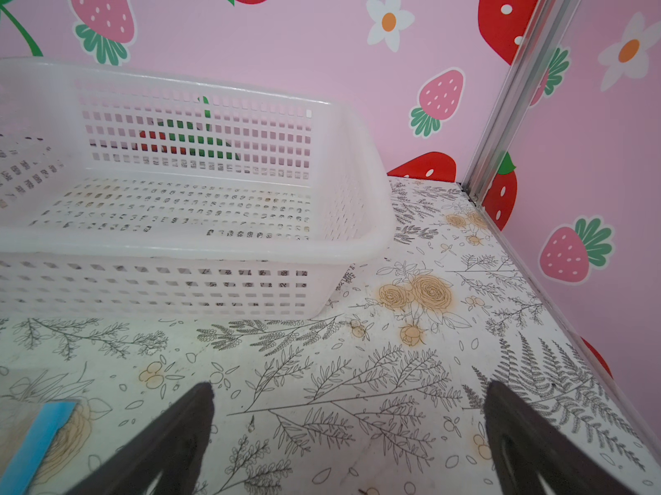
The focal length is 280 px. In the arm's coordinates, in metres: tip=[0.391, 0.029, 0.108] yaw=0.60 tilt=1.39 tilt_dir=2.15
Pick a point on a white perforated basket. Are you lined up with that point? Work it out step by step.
White perforated basket: pixel (172, 246)
Spot straight below the gripper: (321, 489)
Offset right in the picture ~ -0.081 m
Offset up in the picture ~ 0.054 m
Picture right, in the arm's axes = (cos(yaw), sin(yaw)) = (cos(0.60), sin(0.60)) = (0.825, 0.565)
Picture up, in the arm's axes = (-sin(yaw), cos(yaw)) = (-0.565, 0.825)
Move = offset right * picture right + offset up * picture up = -0.081 * (0.825, 0.565) + 0.054 * (-0.565, 0.825) = (-0.097, -0.001) m
Target = tip + move = (0.391, 0.029) + (-0.097, -0.001) = (0.294, 0.028) m
Length of the move = sqrt((-0.097)**2 + (-0.001)**2) = 0.097 m
Lined up (within 0.02 m)? 0.097 >= 0.02, so no
